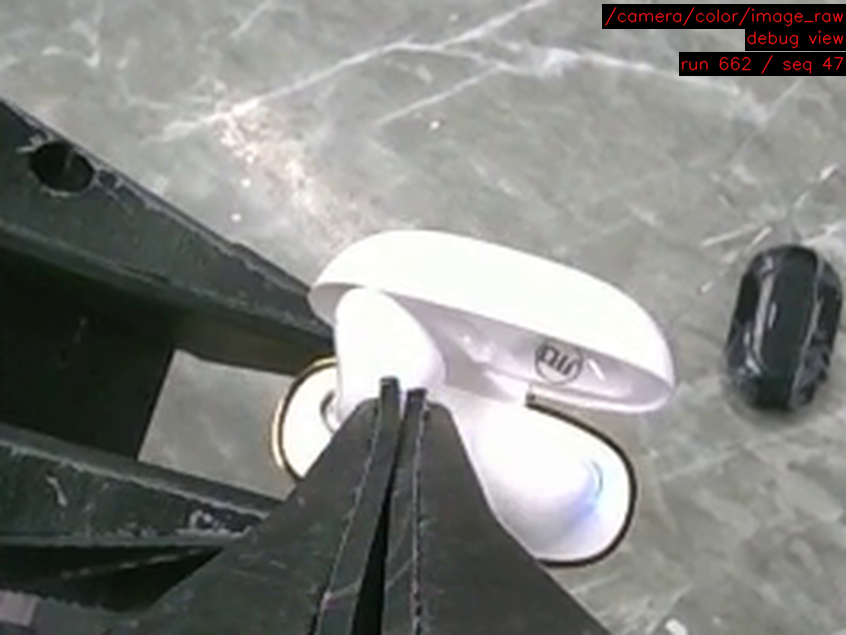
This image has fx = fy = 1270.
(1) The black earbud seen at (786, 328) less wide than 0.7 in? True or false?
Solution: False.
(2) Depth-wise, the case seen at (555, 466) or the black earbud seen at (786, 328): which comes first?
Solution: The case.
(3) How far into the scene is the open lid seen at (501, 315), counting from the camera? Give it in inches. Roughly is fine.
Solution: Approximately 7 in.
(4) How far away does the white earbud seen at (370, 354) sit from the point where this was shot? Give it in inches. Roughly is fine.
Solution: Approximately 7 in.
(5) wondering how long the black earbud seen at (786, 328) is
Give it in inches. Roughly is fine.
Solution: Approximately 3 in.
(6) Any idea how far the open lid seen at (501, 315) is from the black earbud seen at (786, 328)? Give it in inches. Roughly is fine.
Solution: Approximately 13 in.
